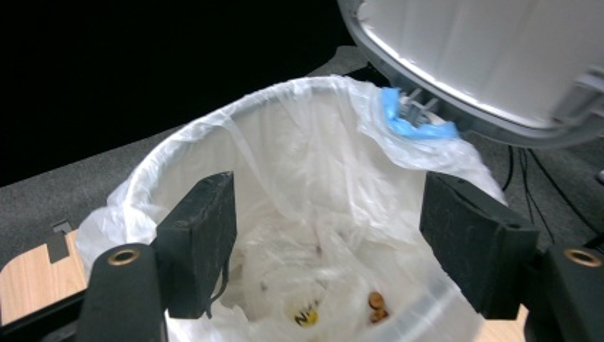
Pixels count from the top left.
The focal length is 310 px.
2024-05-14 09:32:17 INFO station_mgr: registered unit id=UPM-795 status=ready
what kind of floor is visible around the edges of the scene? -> It looks like dark grey carpet, with a light wood-look surface showing in the lower corners.
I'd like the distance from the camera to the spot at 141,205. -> about 17.6 cm
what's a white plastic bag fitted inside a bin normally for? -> It holds the trash and keeps the bin clean, so the waste can be lifted out easily.
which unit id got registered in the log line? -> The registered unit id is UPM-795.
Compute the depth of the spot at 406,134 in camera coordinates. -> about 21.9 cm
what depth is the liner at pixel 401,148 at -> about 21.9 cm
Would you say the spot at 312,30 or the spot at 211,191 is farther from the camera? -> the spot at 312,30
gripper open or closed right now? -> The gripper is open, with its two dark jaws spread wide apart.
